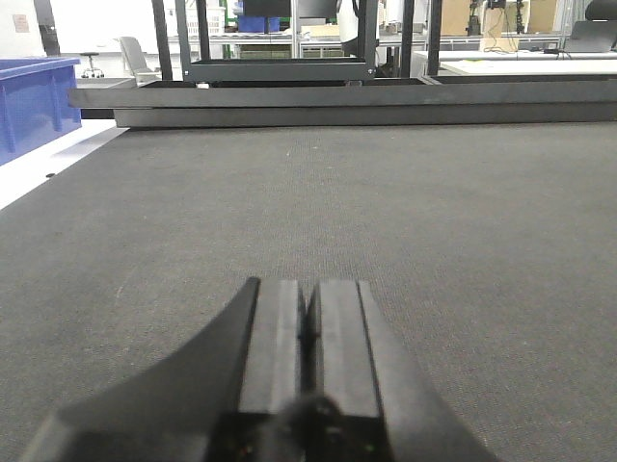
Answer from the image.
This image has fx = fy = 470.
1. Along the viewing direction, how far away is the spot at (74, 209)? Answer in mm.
590 millimetres.
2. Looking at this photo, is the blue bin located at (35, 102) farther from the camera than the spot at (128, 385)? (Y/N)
Y.
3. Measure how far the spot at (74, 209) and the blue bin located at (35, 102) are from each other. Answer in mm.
540 millimetres.
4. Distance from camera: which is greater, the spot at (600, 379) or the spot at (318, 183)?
The spot at (318, 183).
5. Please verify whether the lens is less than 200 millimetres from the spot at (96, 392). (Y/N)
N.
